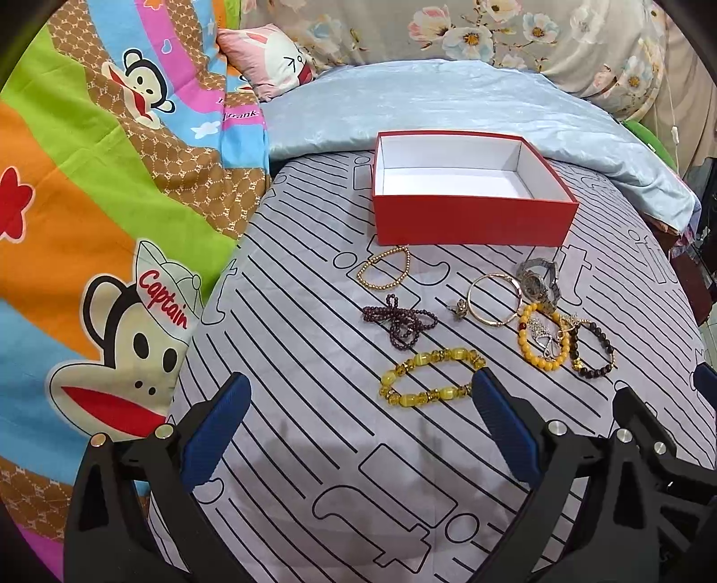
Input: How far is the striped grey sheet located at 314,471 to the blue quilt located at 448,103 (millimetres)?
Output: 711
Input: How far into the scene is the point at 549,393, counting from the camera (millimetres)?
Output: 181
Input: Measure the point at 314,114 to the point at 153,268, straight line. Use millimetres.
Output: 499
Input: From this vantage point, how far off is the point at 153,268 (millimetres)?
Output: 235
Input: Measure the point at 549,393 to the point at 199,366, straight line. Use millimetres.
Output: 327
Input: Estimate the true distance between the point at 239,284 and the point at 198,345. Use millimetres.
Output: 84
Input: how far away is the blue quilt located at 448,103 from the camera in this shot
Use millimetres.
Output: 513
Input: Is the point at 198,345 less than 200 mm out from the lens? Return a boolean.
Output: False
